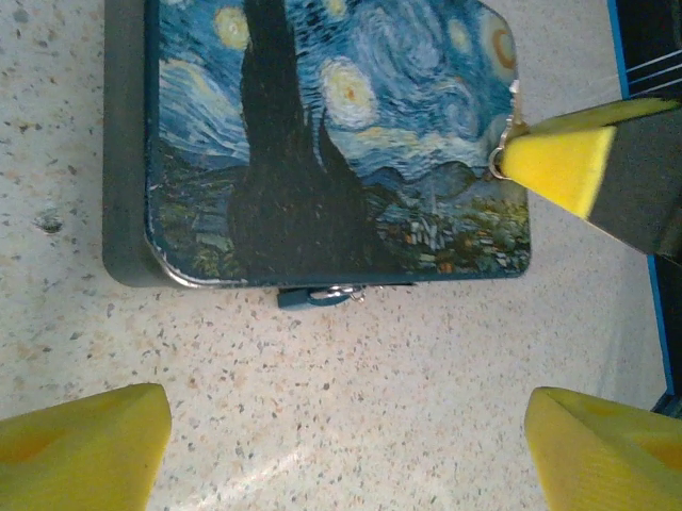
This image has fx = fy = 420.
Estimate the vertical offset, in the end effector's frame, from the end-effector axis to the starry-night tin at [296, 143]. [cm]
4.7 cm up
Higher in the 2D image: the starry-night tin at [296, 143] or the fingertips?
the starry-night tin at [296, 143]
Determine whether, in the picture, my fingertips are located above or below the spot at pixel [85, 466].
above
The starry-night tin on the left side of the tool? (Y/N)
Y
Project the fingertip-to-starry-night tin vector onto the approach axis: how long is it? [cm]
5.2 cm
